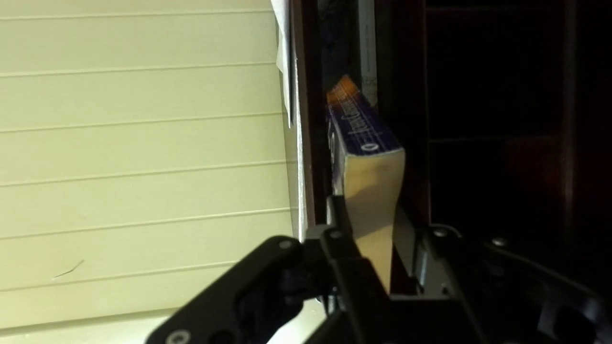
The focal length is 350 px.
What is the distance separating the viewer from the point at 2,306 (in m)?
0.56

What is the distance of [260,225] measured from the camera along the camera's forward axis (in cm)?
59.8

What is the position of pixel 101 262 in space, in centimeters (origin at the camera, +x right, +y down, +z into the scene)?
(-33.5, 14.2, 56.8)

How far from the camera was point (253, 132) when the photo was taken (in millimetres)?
589

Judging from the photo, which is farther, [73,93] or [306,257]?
[73,93]

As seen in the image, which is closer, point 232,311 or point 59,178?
point 232,311

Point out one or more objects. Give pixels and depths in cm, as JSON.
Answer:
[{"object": "blue book", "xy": [371, 177], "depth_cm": 16.4}]

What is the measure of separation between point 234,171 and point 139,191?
0.15 m

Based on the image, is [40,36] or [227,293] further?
[40,36]

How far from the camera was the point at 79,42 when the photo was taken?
540 millimetres

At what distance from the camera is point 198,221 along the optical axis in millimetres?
582

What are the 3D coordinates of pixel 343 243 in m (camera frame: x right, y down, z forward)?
(0.012, 0.024, 0.121)

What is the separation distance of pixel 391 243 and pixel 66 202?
0.57 metres

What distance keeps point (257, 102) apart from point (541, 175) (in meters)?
0.41

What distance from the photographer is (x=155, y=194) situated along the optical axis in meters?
0.57

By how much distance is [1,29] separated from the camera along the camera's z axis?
0.53m

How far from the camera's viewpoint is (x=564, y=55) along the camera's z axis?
0.32 meters

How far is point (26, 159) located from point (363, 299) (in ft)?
2.12
